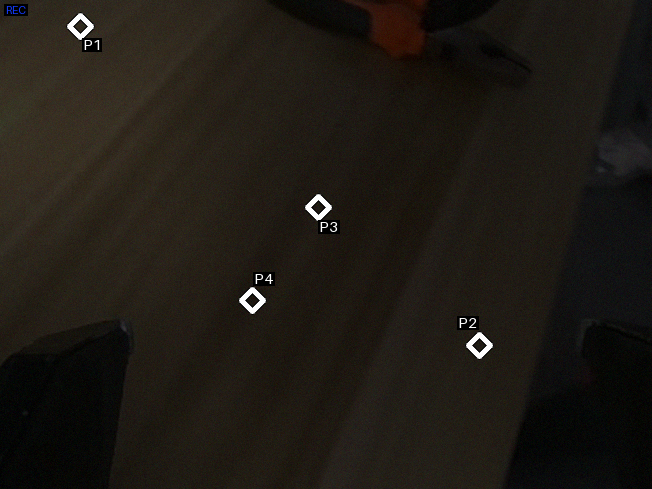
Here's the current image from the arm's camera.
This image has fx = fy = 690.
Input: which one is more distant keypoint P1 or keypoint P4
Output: keypoint P1
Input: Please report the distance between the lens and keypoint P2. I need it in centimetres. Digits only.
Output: 25.2
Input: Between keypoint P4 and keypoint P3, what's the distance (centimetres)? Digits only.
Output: 5.3
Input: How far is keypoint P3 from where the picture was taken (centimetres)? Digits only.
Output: 28.1
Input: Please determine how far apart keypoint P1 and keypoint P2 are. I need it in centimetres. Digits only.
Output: 23.6
